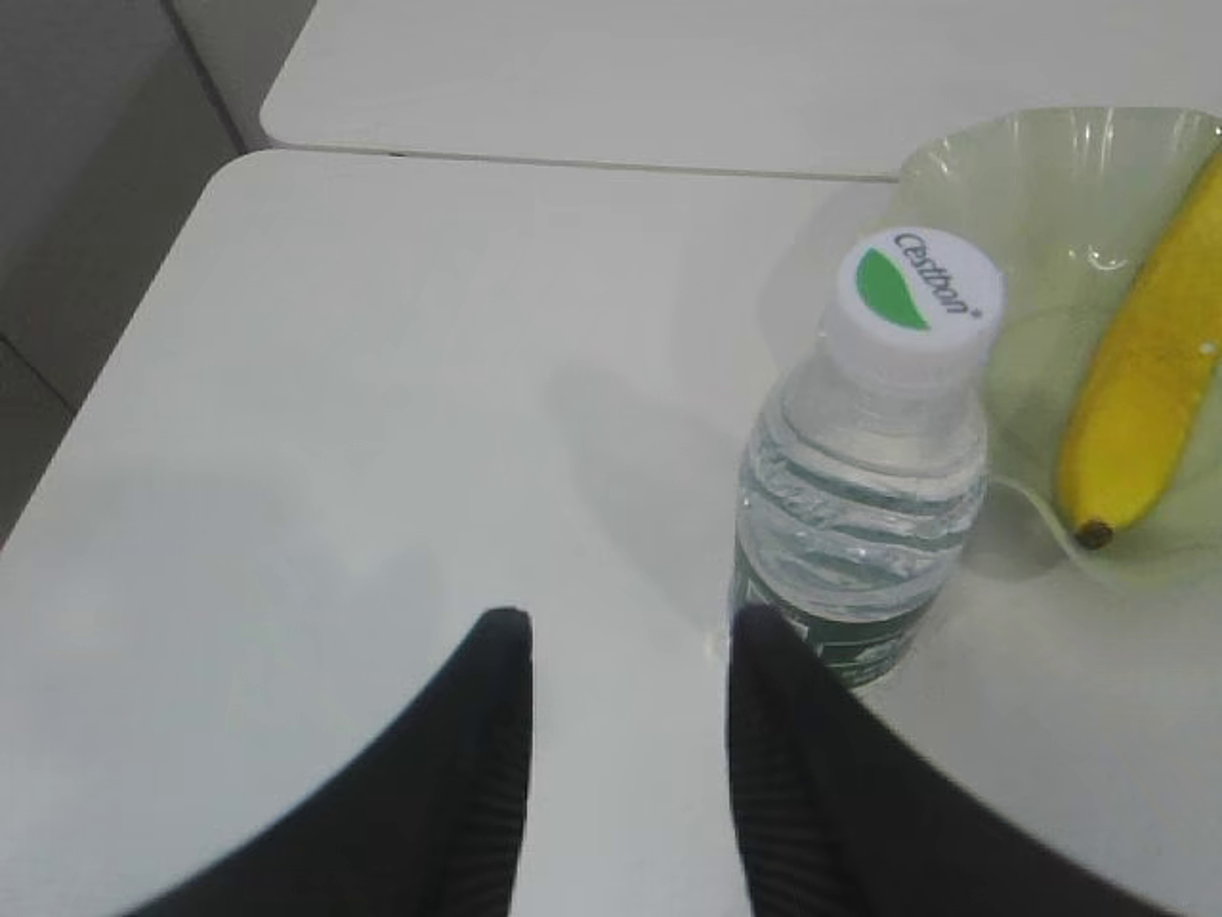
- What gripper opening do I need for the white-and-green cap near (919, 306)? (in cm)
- 2.9 cm
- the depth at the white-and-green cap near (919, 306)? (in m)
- 0.172 m
